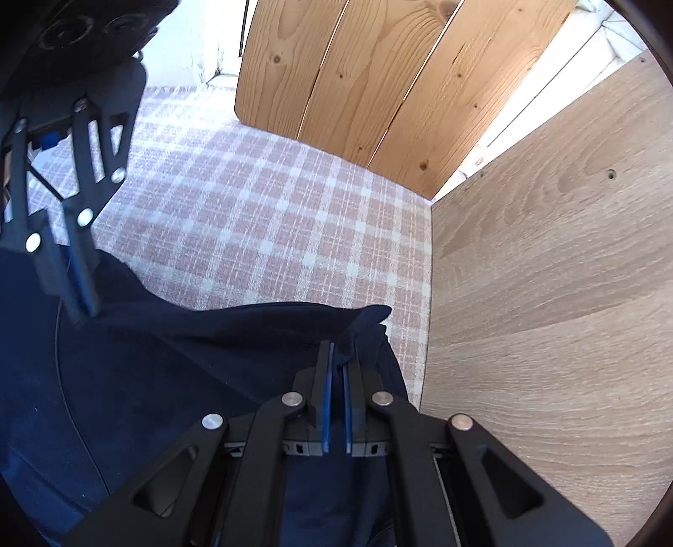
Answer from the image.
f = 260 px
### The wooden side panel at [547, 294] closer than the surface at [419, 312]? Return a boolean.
true

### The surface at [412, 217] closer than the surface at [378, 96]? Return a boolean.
false

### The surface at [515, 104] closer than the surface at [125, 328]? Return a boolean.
false

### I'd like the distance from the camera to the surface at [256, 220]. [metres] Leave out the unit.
0.237

